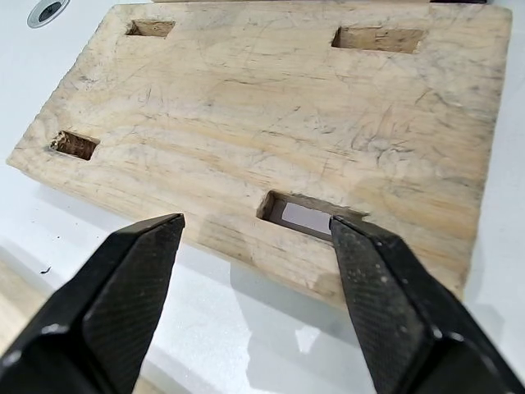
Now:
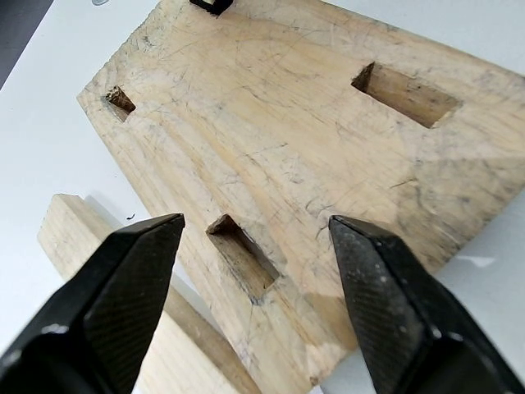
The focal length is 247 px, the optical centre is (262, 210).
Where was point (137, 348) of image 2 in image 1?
on the gripper
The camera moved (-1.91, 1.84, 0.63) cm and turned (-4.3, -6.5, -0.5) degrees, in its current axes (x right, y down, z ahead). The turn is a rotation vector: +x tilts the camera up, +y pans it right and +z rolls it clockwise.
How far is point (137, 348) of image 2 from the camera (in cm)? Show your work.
Same point in image 1: it moves with the camera, so can't triangulate
Estimated depth ≈ 6.8 cm
